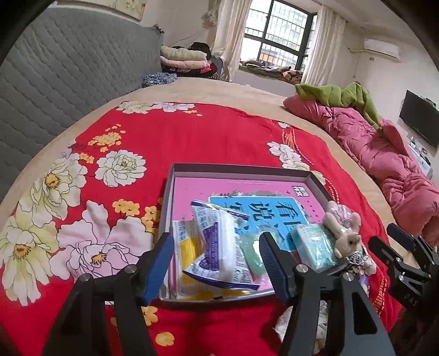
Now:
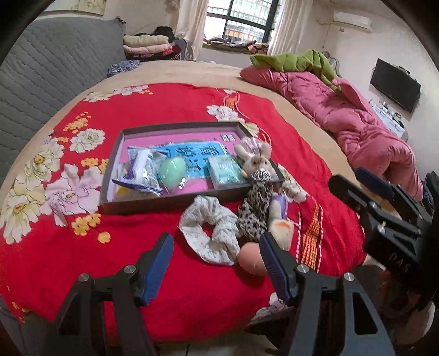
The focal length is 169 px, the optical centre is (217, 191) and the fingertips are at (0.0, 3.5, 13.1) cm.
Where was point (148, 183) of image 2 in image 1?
[242, 278]
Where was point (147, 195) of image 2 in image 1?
[235, 292]
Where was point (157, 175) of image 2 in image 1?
[247, 259]
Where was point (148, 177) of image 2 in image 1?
[242, 269]
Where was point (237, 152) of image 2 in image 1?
[328, 222]
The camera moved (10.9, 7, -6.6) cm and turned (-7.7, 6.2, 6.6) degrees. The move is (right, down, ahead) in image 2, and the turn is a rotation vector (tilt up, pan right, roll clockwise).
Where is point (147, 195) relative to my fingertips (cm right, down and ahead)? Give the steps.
Match in image 1: (235, 292)
Lens distortion: too large to triangulate
Depth ≈ 22.9 cm
Right of the camera ≈ -10.2 cm
Down from the camera ≈ 0.5 cm
From the fingertips = (right, down, depth) - fingertips = (-10.2, 0.5, 22.9) - (0.0, 3.5, 13.1) = (-10.2, -3.0, 9.8) cm
Would closing now pinch that exact spot? no
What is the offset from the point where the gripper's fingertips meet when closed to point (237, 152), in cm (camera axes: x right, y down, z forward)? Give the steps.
Match in image 1: (328, 222)
Lens distortion: too large to triangulate
Depth ≈ 29.2 cm
Right of the camera ≈ 3.5 cm
Down from the camera ≈ -7.0 cm
From the fingertips = (right, down, depth) - fingertips = (3.5, -7.0, 29.2) - (0.0, 3.5, 13.1) = (3.5, -10.5, 16.1) cm
Would closing now pinch that exact spot? no
